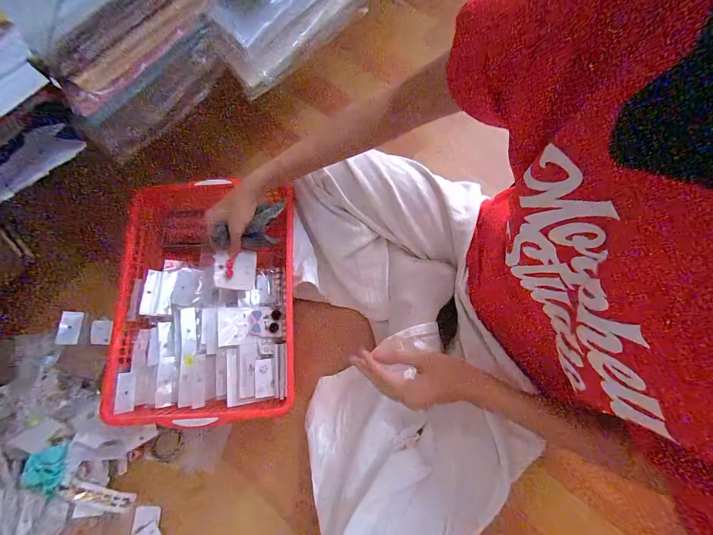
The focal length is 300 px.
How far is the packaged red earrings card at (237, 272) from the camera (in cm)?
51.0
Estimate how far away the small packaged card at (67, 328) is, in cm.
55.9
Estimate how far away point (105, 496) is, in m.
0.487
